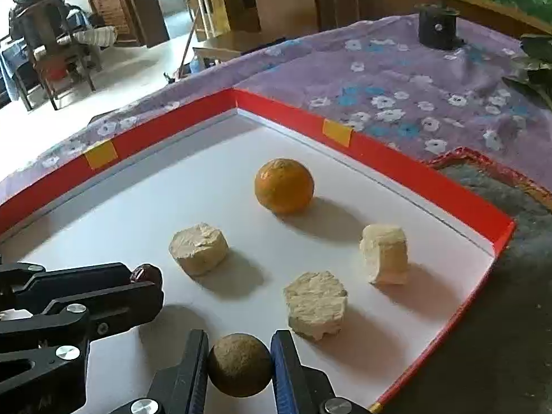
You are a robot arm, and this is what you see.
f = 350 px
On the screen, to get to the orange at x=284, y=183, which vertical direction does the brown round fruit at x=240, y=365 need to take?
Up
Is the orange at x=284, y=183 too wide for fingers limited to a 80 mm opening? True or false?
False
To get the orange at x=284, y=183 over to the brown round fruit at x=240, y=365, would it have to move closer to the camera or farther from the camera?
Closer
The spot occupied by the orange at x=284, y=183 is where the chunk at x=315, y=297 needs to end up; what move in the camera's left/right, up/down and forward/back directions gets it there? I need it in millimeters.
Left: 5 mm, up: 56 mm, forward: 47 mm
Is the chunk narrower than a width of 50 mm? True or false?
True
